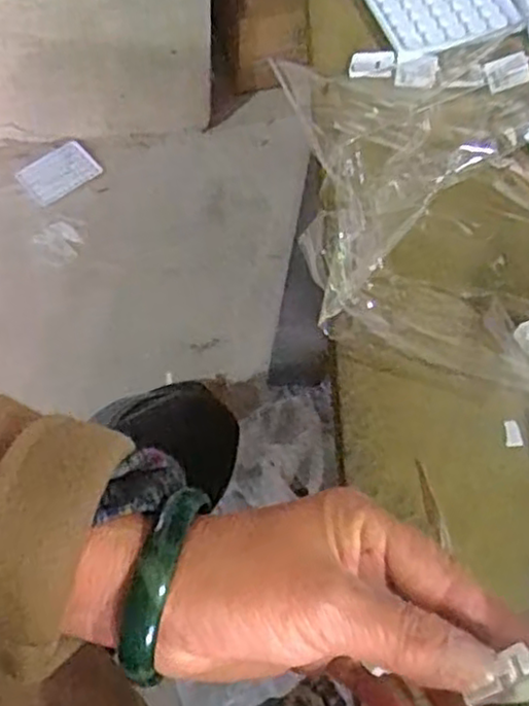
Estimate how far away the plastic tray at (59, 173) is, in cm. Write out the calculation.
Edges: (26, 193), (92, 155)
Real size: about 13.4 cm
Size in the image = sqrt((92 - 26)^2 + (193 - 155)^2) = 76 px
Focal length: about 740 px
Distance from the camera = focal length * real size / size in the image = 740 * 13.4 / 76 = 130.5 cm
